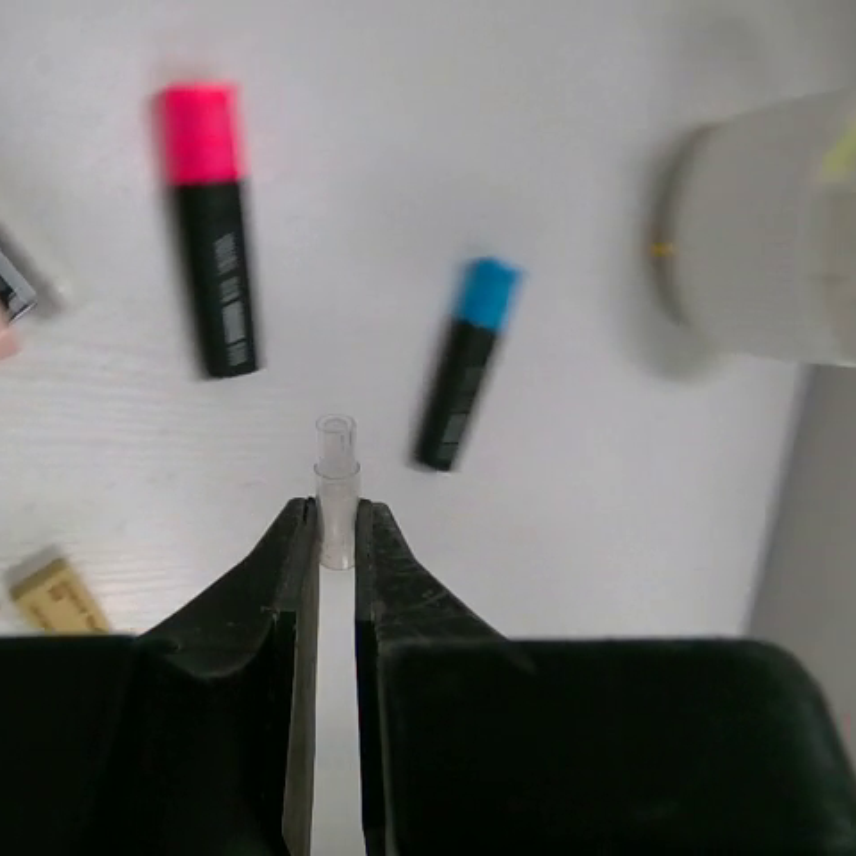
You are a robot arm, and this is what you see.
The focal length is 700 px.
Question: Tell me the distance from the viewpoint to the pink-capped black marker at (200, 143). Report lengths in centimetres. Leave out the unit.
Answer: 24.6

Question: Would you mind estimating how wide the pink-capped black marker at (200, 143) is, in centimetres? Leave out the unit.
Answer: 2.4

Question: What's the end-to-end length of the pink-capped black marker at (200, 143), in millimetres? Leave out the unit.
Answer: 105

